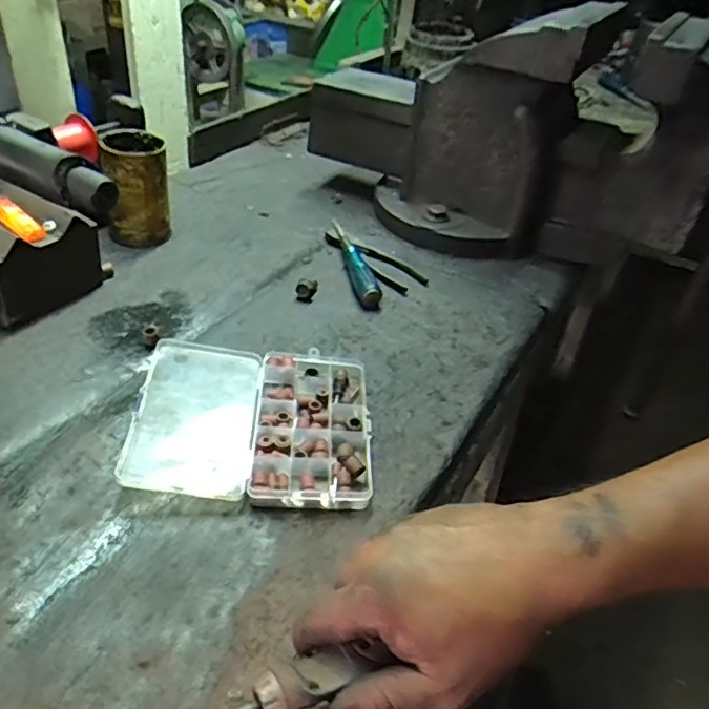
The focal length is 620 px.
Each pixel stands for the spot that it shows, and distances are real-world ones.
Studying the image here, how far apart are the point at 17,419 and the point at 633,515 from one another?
18.35 inches

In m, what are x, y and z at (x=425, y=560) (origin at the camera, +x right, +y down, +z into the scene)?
(0.037, 0.107, 0.317)

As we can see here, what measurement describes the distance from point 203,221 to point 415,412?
433 mm

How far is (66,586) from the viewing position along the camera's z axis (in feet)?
1.347

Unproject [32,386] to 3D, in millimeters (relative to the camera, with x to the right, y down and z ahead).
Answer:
(-291, 29, 550)

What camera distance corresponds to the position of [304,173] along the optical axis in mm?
1046

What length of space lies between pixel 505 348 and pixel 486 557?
394mm

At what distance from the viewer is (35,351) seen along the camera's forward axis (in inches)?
23.14

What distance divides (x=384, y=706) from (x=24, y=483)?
32.8cm

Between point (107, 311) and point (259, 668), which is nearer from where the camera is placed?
point (259, 668)

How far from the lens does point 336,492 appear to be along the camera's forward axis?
0.488 meters

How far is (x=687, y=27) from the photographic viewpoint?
0.708 metres

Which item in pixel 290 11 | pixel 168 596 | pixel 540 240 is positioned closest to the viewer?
pixel 168 596

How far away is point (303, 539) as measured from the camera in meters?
0.463

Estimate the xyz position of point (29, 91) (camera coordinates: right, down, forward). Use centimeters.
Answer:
(-59.0, -47.5, 114.9)

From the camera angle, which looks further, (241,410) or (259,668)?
(241,410)

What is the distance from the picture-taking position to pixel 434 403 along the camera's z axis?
0.604 meters

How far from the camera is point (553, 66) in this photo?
2.305ft

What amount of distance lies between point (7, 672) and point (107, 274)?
449 mm

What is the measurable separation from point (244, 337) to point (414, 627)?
1.305 ft

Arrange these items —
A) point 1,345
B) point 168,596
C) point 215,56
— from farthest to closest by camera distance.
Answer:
point 215,56 > point 1,345 > point 168,596

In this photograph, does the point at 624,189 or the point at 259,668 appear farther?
the point at 624,189

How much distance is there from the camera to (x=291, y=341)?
0.657 meters
